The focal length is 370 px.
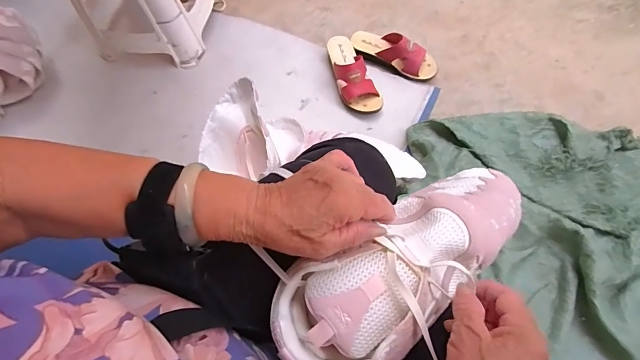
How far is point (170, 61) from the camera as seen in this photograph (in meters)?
0.96

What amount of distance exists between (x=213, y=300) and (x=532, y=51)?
100.5cm

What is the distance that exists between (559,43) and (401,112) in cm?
47.4

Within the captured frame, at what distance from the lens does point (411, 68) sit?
0.92 meters

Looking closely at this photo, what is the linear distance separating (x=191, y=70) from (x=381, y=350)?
88.6cm

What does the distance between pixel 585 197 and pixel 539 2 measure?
58.0cm

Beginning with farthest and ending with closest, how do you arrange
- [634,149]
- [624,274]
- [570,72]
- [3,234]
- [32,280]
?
[570,72] > [634,149] > [624,274] > [3,234] > [32,280]

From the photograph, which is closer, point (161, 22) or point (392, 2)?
point (161, 22)

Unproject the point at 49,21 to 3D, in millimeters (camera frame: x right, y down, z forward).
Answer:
(-861, -504, 1181)

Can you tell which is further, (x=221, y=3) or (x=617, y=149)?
(x=221, y=3)

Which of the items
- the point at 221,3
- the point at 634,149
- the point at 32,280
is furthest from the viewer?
the point at 221,3

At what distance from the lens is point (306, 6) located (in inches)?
41.14

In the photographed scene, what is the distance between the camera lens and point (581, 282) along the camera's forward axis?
717mm

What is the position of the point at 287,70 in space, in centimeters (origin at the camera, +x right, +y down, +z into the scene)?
(-8.4, -27.9, 95.0)

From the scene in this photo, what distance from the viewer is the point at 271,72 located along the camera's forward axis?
95.2 cm

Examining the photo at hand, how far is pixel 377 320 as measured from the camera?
0.31 meters

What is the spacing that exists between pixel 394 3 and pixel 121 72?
758mm

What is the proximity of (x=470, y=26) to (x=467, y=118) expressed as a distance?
303 millimetres

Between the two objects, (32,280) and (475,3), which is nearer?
(32,280)

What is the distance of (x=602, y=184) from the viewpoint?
79.7 cm

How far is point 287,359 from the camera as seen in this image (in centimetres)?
31.5

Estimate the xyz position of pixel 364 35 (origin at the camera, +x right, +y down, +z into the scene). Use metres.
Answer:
(0.114, -0.375, 0.959)

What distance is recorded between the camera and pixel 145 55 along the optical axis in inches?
37.18
